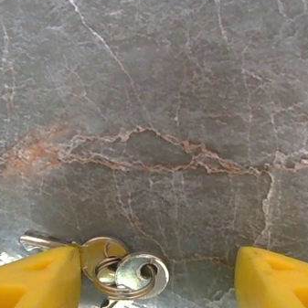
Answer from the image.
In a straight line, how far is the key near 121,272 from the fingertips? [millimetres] about 10 mm
